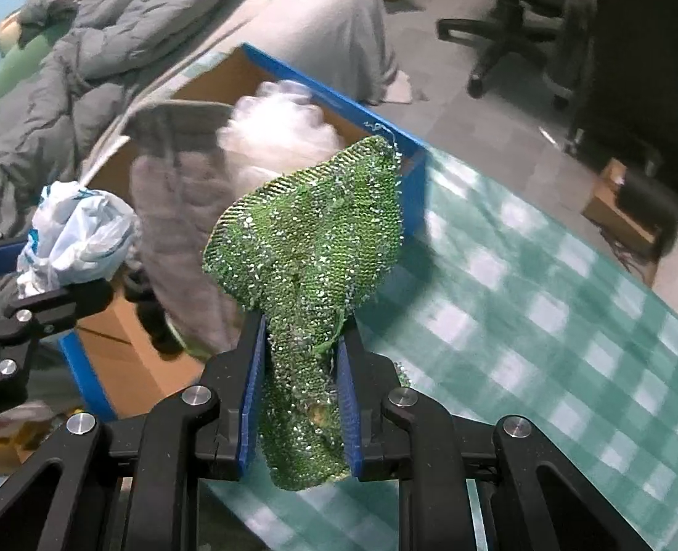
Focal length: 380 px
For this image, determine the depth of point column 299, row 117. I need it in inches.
The depth is 10.9 in.
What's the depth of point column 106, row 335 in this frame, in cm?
About 32.5 cm from the camera.
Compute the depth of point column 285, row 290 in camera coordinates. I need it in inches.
Close to 4.6 in.
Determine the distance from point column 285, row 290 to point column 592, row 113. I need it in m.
Estimated: 1.162 m.
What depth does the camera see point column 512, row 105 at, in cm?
The depth is 116.1 cm.
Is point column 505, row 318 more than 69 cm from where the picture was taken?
no
